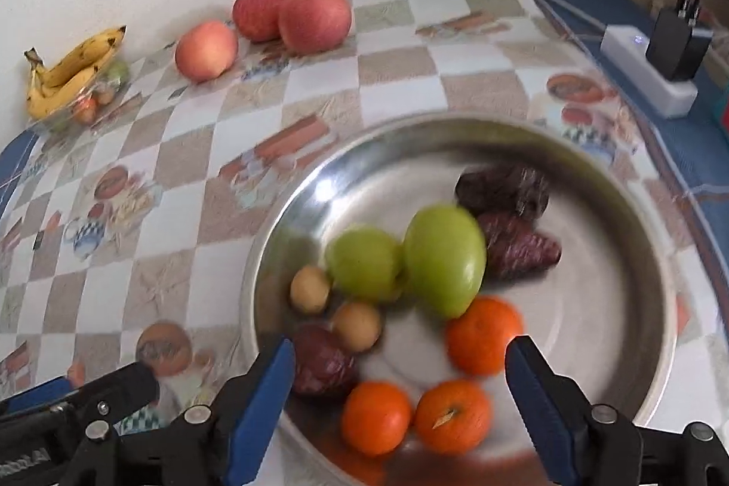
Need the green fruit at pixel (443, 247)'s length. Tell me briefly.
The longest side of the green fruit at pixel (443, 247) is approximately 5.2 centimeters.

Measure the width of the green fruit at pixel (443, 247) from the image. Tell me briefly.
The green fruit at pixel (443, 247) is roughly 3.6 centimeters across.

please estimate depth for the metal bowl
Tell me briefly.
The range from the camera to the metal bowl is 18.3 centimeters.

